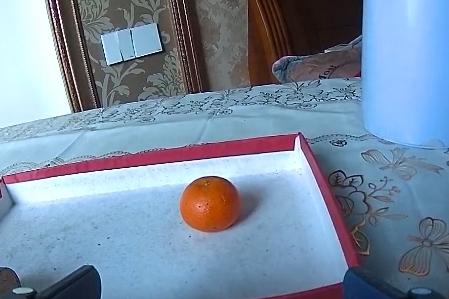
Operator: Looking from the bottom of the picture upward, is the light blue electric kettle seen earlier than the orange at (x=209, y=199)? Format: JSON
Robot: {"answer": "no"}
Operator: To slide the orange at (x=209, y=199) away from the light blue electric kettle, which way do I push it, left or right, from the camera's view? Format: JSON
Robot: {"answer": "left"}
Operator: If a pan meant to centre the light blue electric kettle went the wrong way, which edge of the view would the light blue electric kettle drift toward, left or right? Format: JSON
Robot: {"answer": "right"}
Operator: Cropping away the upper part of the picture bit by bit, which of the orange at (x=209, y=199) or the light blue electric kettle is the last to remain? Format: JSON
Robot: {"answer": "the orange"}
